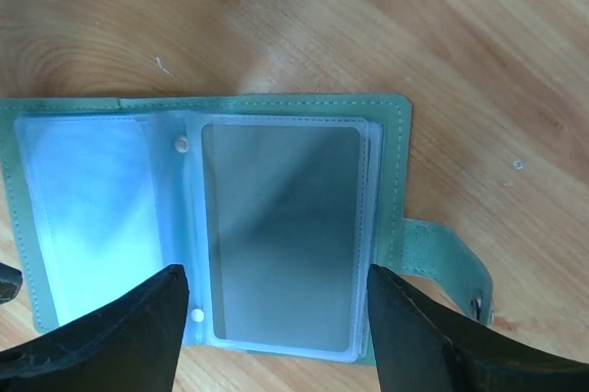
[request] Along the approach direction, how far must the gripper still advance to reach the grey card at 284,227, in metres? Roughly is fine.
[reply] Something like 0.02 m.
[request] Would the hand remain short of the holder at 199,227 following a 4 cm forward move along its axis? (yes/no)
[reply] no
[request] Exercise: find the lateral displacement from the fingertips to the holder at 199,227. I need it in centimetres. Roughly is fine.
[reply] Best guess: 2 cm left.
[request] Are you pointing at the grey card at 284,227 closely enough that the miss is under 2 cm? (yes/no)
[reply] yes
